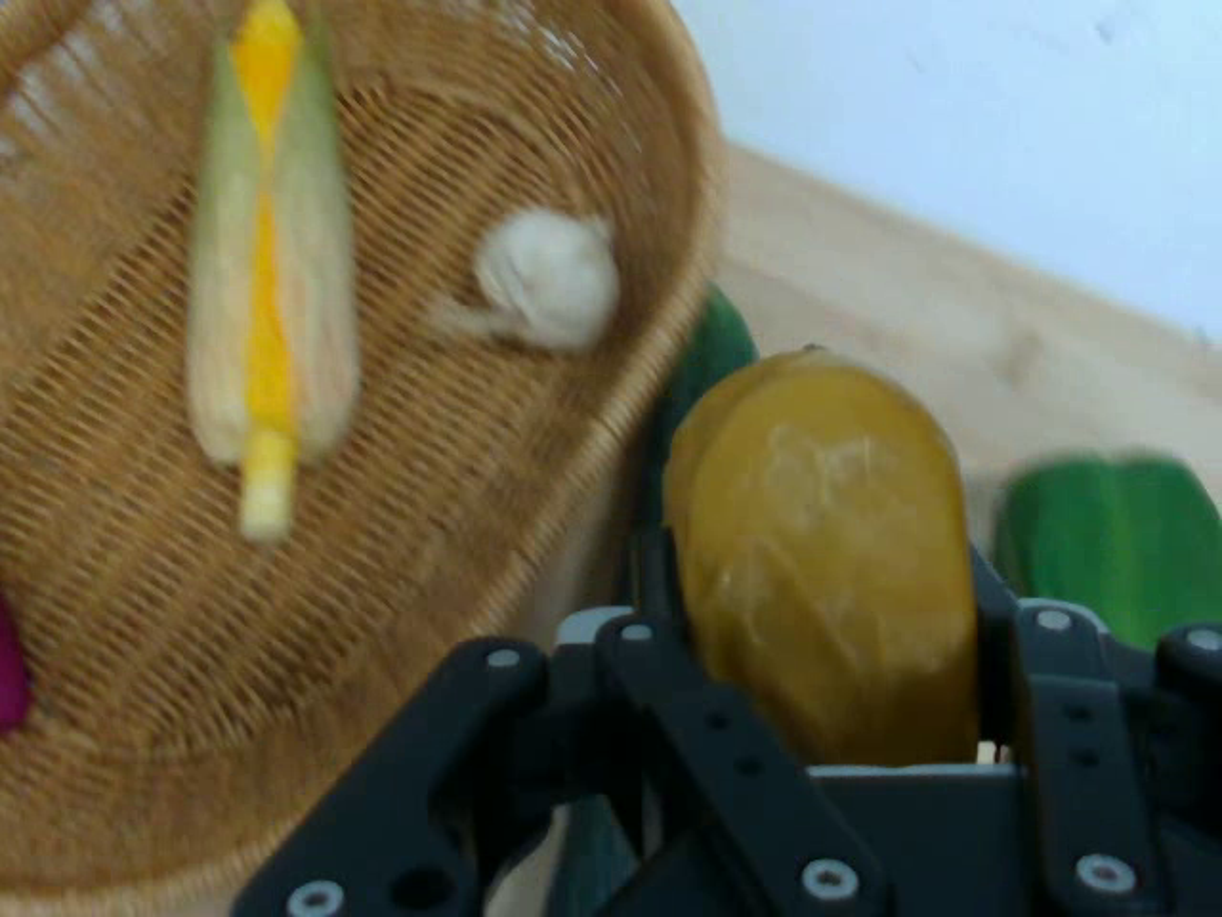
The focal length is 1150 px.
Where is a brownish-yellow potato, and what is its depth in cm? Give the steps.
Position in the image: (825, 553)
Edges: (674, 564), (968, 550)
Size in the image = √((968 − 674)² + (564 − 550)²) = 294 px
Physical size ≈ 4.1 cm
Depth = focal length × physical size ÷ size in the image = 1150 × 4.1 ÷ 294 = 16.0 cm
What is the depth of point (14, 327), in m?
0.425
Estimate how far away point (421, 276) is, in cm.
43.0
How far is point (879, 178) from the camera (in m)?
0.452
